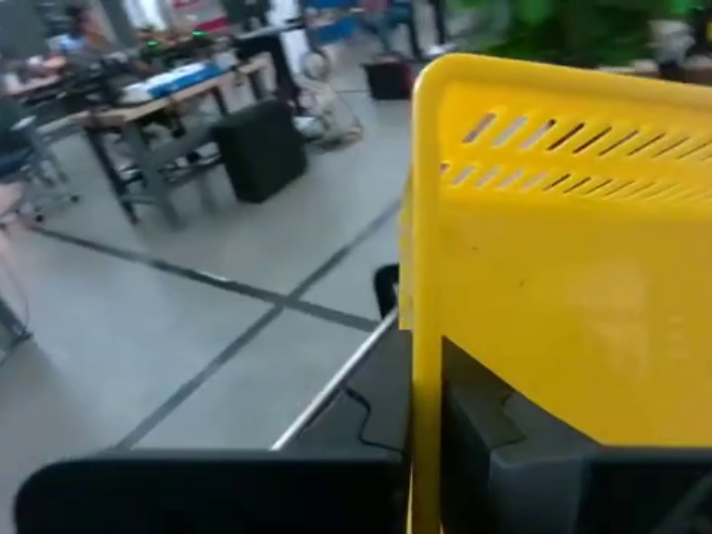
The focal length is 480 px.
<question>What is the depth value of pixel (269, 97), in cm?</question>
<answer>Somewhere near 385.8 cm.</answer>
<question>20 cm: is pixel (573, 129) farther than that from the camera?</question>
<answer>No</answer>
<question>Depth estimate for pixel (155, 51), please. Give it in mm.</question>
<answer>Roughly 3712 mm from the viewpoint.</answer>
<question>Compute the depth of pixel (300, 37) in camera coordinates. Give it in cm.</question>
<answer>It's about 414.7 cm away.</answer>
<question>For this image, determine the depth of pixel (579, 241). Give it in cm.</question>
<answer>About 17.3 cm.</answer>
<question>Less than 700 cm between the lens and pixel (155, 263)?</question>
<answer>Yes</answer>
